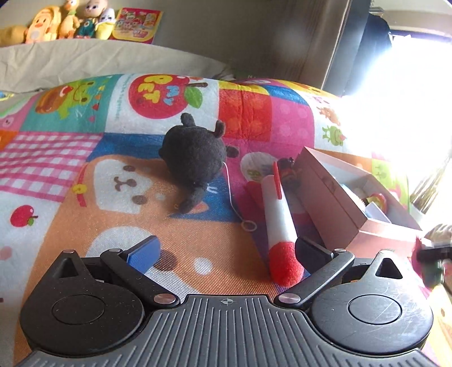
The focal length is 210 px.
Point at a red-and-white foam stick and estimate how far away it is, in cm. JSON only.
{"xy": [278, 214], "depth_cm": 21.6}
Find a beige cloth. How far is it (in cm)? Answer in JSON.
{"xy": [84, 59], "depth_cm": 69.1}
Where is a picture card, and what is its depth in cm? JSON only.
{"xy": [138, 25], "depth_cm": 81.5}
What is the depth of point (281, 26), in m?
0.891
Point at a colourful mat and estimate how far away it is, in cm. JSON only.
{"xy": [84, 169], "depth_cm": 21.8}
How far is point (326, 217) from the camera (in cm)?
24.7
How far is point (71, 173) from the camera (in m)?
0.201
